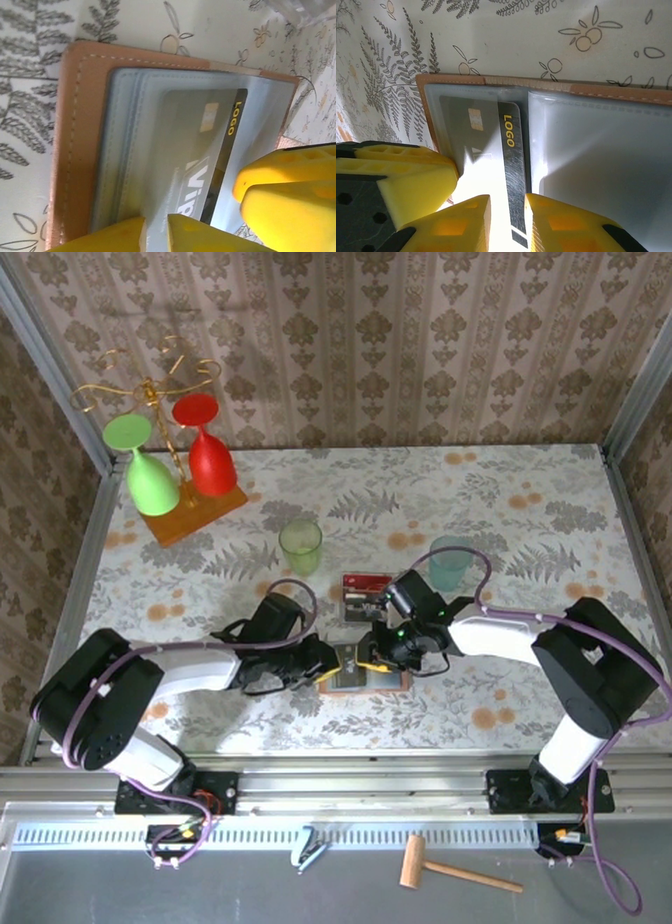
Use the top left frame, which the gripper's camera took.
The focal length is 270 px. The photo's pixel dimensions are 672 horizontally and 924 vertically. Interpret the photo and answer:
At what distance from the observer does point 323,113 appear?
29.5 centimetres

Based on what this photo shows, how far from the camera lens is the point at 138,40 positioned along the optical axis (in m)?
0.078

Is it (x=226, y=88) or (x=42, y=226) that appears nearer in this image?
(x=42, y=226)

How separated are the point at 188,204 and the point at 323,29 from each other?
168 mm

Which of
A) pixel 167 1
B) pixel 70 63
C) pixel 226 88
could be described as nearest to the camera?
pixel 70 63

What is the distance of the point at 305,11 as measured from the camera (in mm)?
138

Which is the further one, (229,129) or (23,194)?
(229,129)

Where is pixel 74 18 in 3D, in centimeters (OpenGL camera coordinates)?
(-2.2, 2.5, -6.2)

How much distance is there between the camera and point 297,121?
0.228 meters

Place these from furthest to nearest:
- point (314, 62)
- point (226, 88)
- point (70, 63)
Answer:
1. point (314, 62)
2. point (226, 88)
3. point (70, 63)

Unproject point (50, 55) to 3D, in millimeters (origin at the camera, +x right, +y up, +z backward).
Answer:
(-27, 17, -60)

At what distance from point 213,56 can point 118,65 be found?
53mm

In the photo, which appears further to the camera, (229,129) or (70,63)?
(229,129)

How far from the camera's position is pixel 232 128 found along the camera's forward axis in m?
0.119

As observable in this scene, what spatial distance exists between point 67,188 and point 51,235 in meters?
0.016

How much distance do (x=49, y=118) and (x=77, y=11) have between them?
0.027 meters

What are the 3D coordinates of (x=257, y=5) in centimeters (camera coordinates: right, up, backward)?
(3.9, 5.3, -12.0)

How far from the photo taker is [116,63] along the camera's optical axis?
0.067 metres

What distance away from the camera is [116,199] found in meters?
0.079

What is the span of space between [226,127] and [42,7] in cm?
8.2

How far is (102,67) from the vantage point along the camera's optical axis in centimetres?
6.4

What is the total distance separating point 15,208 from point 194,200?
7.2 cm

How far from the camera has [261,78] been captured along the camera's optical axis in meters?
0.126
